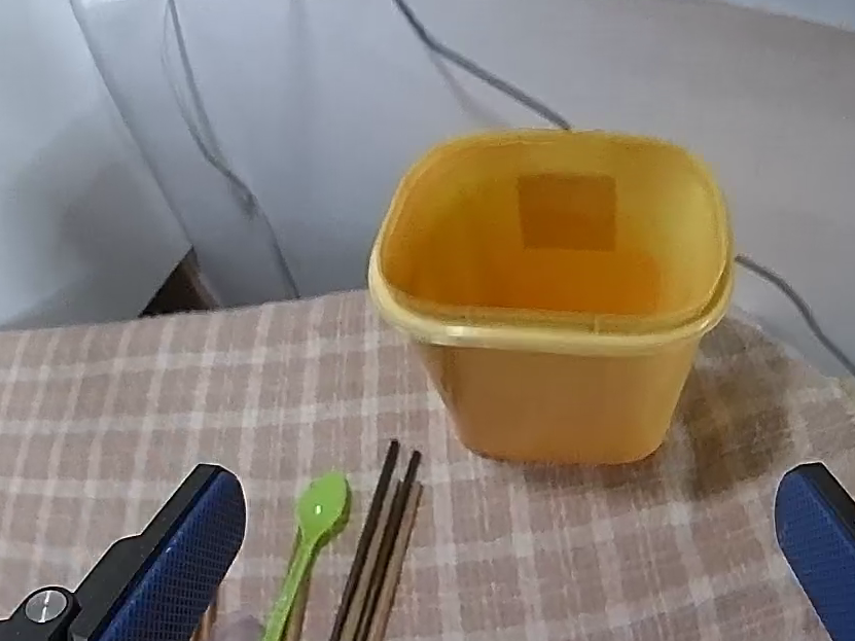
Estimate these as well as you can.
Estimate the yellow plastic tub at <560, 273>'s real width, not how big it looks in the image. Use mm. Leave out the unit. 135
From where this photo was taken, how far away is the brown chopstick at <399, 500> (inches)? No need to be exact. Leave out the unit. 13
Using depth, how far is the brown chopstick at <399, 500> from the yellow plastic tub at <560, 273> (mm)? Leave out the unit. 150
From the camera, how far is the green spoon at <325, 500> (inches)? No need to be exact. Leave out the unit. 12
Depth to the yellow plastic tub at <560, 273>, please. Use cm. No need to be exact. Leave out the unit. 35
